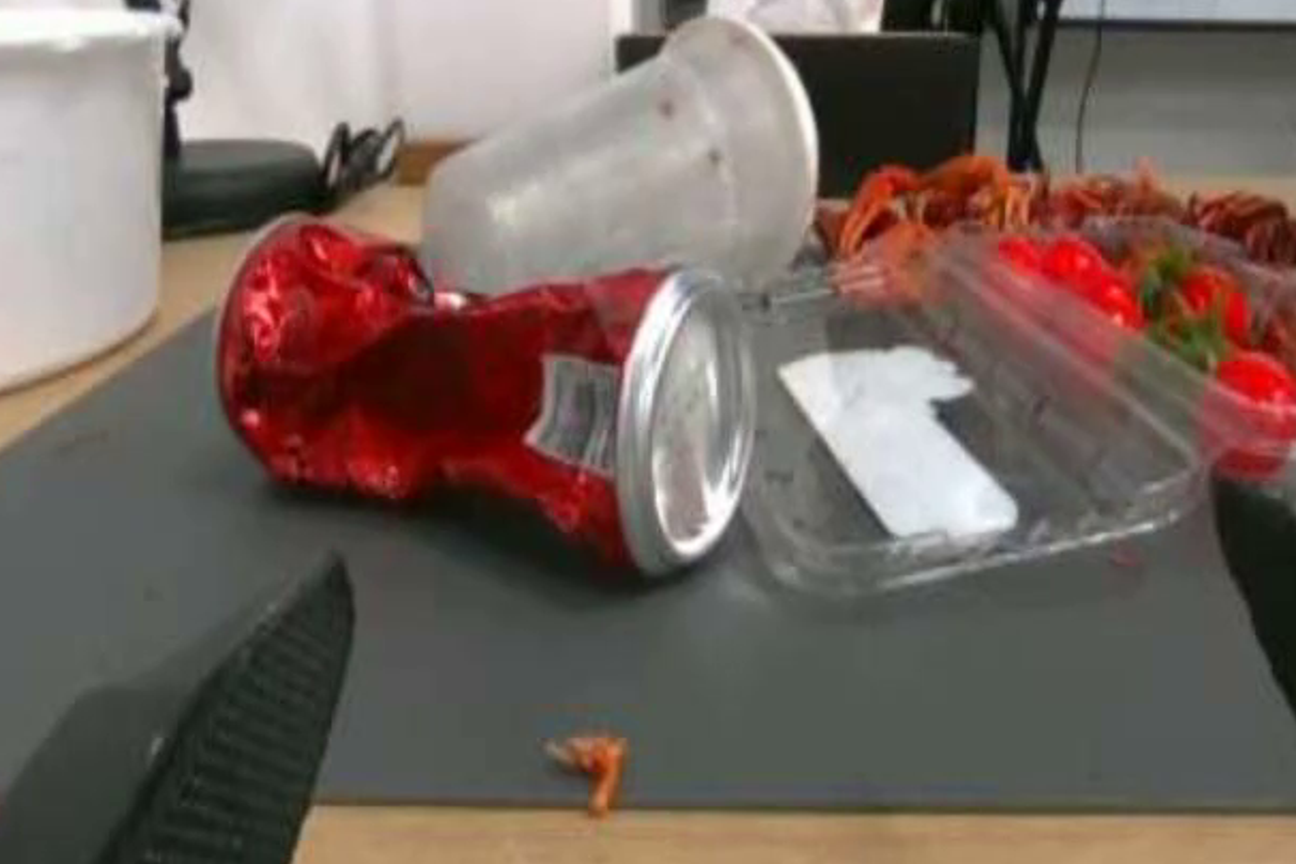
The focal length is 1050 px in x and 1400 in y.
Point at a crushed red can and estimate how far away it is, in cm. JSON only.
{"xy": [595, 400], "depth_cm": 23.3}
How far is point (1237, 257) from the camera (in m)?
0.37
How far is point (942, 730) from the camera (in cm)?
19.1
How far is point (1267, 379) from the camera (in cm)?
27.2
